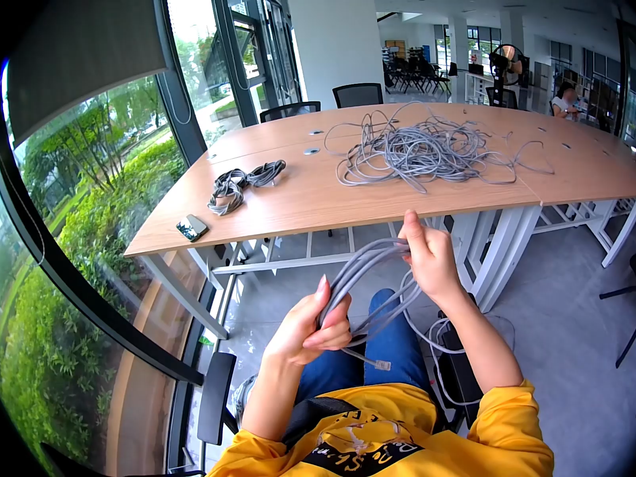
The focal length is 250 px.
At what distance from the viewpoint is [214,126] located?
10.286 ft

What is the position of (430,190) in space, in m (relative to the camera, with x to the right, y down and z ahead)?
(0.308, -0.135, 0.618)

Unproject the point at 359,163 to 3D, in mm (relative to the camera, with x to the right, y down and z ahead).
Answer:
(133, -246, 770)

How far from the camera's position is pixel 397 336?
1.807ft

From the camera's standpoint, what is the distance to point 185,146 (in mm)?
1273

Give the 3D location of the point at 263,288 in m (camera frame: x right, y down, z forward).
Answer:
(-0.374, 0.335, 1.622)

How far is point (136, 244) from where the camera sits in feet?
2.32

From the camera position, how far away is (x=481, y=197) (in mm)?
560

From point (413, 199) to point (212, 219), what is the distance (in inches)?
23.46

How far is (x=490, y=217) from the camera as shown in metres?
0.95

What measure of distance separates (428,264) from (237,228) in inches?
21.16

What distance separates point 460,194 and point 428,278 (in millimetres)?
468

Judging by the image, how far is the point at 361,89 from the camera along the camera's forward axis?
2033 mm

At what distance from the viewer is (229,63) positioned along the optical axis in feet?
6.44

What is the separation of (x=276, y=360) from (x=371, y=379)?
1.213 feet

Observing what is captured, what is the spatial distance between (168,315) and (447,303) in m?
1.52

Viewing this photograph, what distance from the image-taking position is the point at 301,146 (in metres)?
1.02

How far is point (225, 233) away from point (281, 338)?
461 mm
